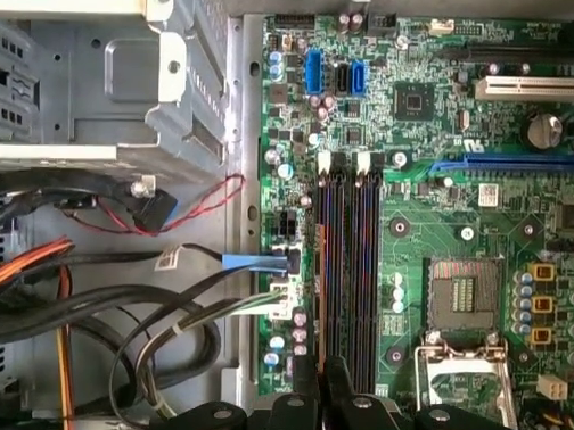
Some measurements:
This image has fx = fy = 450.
Query: Between the point at <538, 254> and the point at <516, 165>, what's the distance (metres)?
Result: 0.055 m
Query: Find the depth of the point at <327, 322>. [metres]
Result: 0.252 m
Query: For the log: distance between the point at <515, 25> and the point at <337, 139> (metres)?
Result: 0.121 m
Query: Tell me how far it is between the point at <383, 378> and the point at <327, 322>. [metres]
Result: 0.048 m
Query: Let me know the depth of the point at <383, 378>. [metres]
Result: 0.257 m
Query: Check whether the distance from the camera to the point at <337, 139> is below 0.1 m.
Result: No
Query: Depth reading at the point at <470, 26> (metres)?
Result: 0.257 m
